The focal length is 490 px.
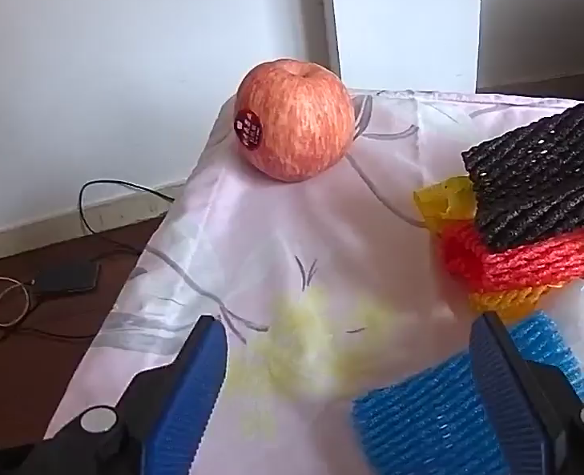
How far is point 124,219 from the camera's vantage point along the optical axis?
42.48 inches

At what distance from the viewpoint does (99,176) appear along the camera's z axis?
1015 mm

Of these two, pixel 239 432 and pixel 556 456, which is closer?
pixel 556 456

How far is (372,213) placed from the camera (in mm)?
304

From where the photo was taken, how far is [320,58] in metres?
0.915

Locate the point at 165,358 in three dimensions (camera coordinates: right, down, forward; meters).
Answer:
(-0.067, 0.063, 0.249)

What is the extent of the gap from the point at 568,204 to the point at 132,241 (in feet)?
3.245

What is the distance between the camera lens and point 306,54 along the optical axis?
2.973 ft

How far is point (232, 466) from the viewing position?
20.2 centimetres

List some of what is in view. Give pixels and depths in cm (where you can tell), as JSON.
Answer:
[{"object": "apple", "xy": [296, 120], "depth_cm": 29.7}, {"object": "blue foam net", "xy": [436, 436]}]

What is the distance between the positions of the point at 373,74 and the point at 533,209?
2.331ft

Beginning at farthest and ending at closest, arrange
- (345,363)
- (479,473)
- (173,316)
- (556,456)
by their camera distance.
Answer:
1. (173,316)
2. (345,363)
3. (479,473)
4. (556,456)

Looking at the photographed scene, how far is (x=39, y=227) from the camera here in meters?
1.049

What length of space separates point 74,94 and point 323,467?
2.950 ft

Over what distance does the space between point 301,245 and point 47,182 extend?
90.1 cm

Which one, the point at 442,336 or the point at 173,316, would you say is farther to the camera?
the point at 173,316

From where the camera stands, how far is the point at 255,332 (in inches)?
9.98

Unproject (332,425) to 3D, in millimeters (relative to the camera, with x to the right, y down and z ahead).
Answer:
(17, 84, 210)
